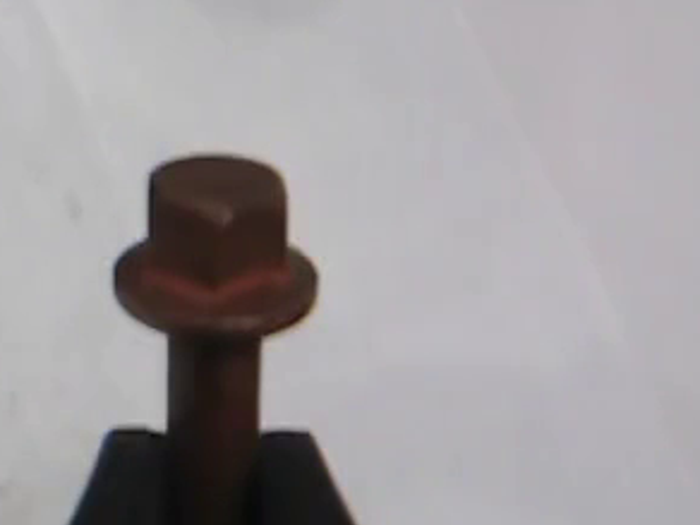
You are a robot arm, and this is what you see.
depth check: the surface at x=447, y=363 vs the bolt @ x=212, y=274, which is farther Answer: The surface at x=447, y=363 is the farther one.
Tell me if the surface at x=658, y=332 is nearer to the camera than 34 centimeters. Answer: no
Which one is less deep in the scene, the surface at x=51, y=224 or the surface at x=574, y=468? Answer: The surface at x=51, y=224, by the look of it.
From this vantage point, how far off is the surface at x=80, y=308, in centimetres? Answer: 40.5 centimeters, roughly.
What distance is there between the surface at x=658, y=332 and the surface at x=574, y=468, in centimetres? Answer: roughly 8.2 centimeters
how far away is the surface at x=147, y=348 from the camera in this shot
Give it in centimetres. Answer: 41.6 centimeters, roughly.
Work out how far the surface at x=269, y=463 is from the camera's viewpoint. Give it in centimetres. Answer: The surface at x=269, y=463 sits about 10.8 centimeters away.
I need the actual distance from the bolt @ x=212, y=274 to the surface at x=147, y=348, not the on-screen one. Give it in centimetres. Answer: I get 32.5 centimeters.
